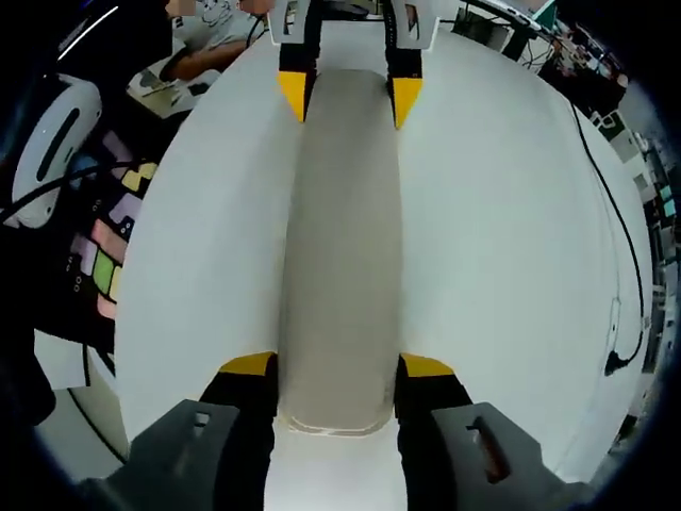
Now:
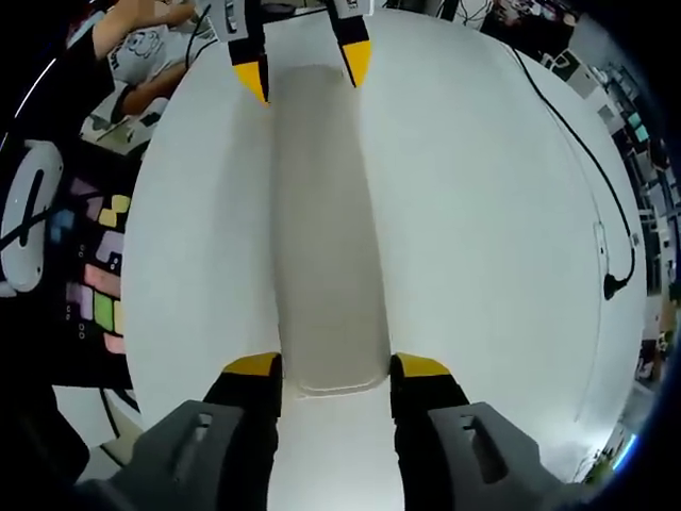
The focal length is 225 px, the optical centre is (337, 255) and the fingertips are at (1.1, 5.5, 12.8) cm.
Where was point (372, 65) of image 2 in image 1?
[420, 100]
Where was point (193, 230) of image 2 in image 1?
[210, 215]
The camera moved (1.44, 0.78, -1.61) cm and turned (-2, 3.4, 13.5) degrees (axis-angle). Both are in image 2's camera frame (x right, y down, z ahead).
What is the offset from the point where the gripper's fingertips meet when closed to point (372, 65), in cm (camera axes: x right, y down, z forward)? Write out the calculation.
In image 1: (420, 100)
Lens distortion: too large to triangulate
Estimated depth ≈ 17.7 cm
Right of the camera ≈ 3.9 cm
Down from the camera ≈ -20.7 cm
From the fingertips = (right, down, depth) - fingertips = (3.9, -20.7, 17.7) - (1.1, 5.5, 12.8) = (2.8, -26.2, 4.9) cm
Would closing now pinch that exact spot? no
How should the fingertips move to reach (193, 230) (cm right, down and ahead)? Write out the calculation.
In image 1: (210, 215)
Lens distortion: too large to triangulate
Estimated depth ≈ 15.2 cm
Right of the camera ≈ -11.5 cm
Down from the camera ≈ -2.0 cm
From the fingertips = (right, down, depth) - fingertips = (-11.5, -2.0, 15.2) - (1.1, 5.5, 12.8) = (-12.6, -7.5, 2.4) cm
Would closing now pinch that exact spot? no
